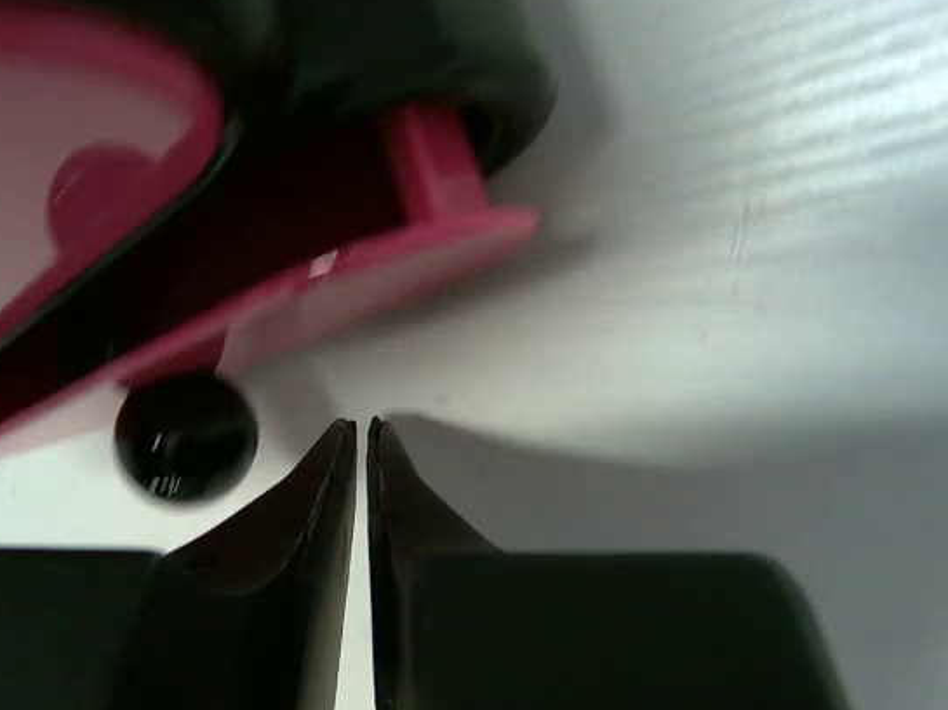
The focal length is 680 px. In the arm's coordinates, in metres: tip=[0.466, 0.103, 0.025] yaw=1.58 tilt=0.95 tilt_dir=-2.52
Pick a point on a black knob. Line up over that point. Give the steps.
Black knob: at (185, 434)
Going straight down, the gripper lands at: (387, 430)
Offset right in the picture ≈ -0.023 m
Offset up in the picture ≈ 0.003 m
Picture right, in the arm's axes = (cos(yaw), sin(yaw)) = (cos(1.58), sin(1.58)) = (-0.009, 1.000)
Picture up, in the arm's axes = (-sin(yaw), cos(yaw)) = (-1.000, -0.009)
Move = offset right × picture right + offset up × picture up = -0.023 × (-0.009, 1.000) + 0.003 × (-1.000, -0.009) = (-0.003, -0.023) m
Goal = tip + move = (0.466, 0.103) + (-0.003, -0.023) = (0.463, 0.080) m
Length of the move = √((-0.003)² + (-0.023)²) = 0.023 m
Lined up to begin with (within 0.02 m)? 0.023 ≥ 0.02, so no
